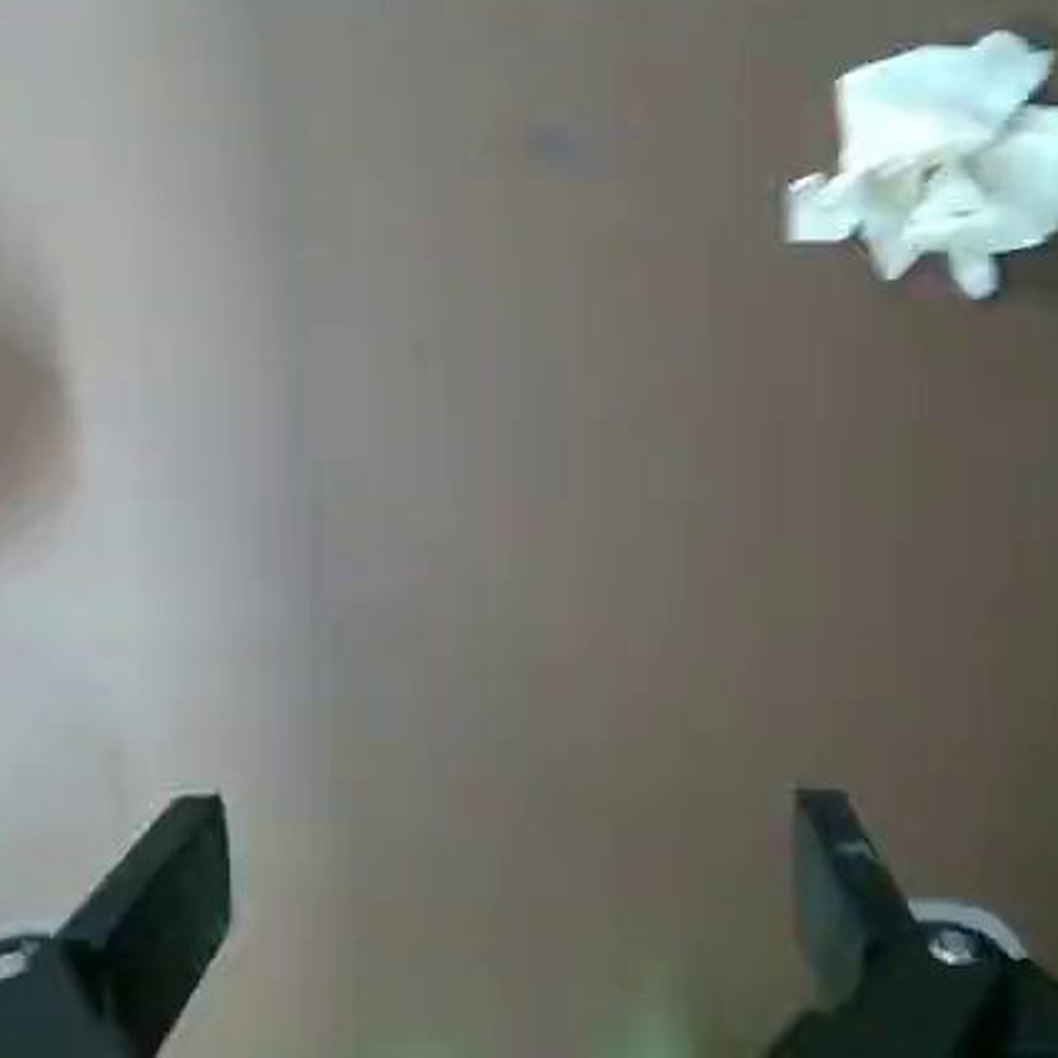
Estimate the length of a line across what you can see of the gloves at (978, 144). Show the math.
Actual size: about 13.7 cm
Endpoints: (929, 255), (1026, 41)
Apparent size = sqrt((1026 - 929)^2 + (255 - 41)^2) = 235 px
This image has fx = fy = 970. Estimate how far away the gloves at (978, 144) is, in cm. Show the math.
Depth = focal length * actual size / apparent size = 970 * 13.7 / 235 = 56.5 cm
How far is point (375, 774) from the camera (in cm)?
65.9
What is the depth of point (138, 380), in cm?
61.7
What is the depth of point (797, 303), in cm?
60.6
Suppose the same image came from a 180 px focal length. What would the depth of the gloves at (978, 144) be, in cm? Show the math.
Depth = focal length * actual size / apparent size = 180 * 13.7 / 235 = 10.5 cm
